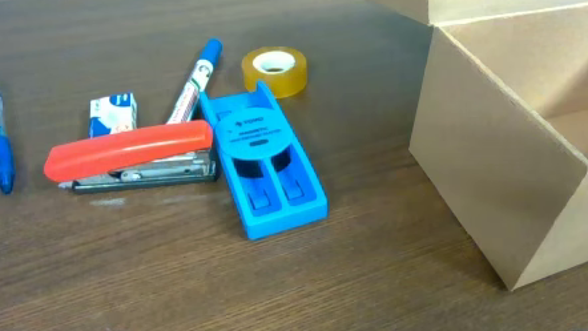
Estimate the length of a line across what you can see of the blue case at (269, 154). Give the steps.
Actual size ≈ 5.3 cm
Opposite edges: (224, 169), (300, 144)
Apparent size = √((300 - 224)² + (169 - 144)²) = 80 px
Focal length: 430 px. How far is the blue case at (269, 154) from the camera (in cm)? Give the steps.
Depth = focal length × actual size / apparent size = 430 × 5.3 / 80 = 28.5 cm
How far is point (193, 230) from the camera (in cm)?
27.4
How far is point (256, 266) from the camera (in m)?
0.260
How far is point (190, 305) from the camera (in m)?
0.241
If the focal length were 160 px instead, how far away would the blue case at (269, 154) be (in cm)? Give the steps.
Depth = focal length × actual size / apparent size = 160 × 5.3 / 80 = 10.6 cm
